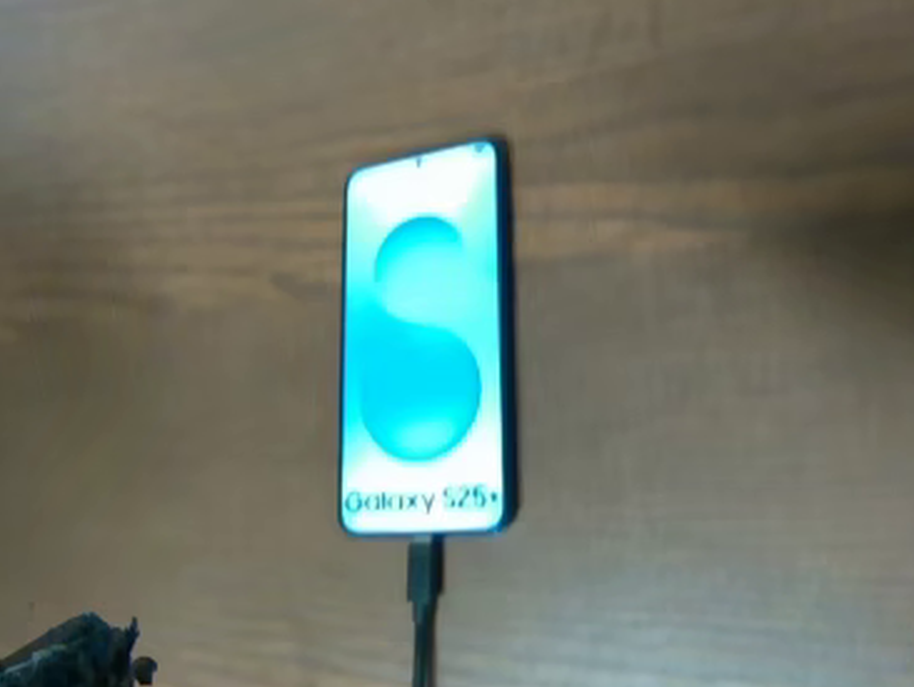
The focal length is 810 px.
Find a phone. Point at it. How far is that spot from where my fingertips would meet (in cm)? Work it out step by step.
Where the fingertips would meet: pixel (497, 666), depth ≈ 9.5 cm
Phone: pixel (425, 256), depth ≈ 33.3 cm
Forward = object depth - fingertip depth = 33.3 - 9.5 = 23.8 cm
Right of the fingertips ≈ -3.0 cm
Down from the fingertips ≈ -8.1 cm
Distance = √(forward² + right² + down²) = √(23.8² + (-3.0)² + (-8.1)²) = 25.3 cm
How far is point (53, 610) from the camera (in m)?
0.39
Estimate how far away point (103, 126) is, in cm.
44.1
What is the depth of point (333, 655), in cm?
32.6
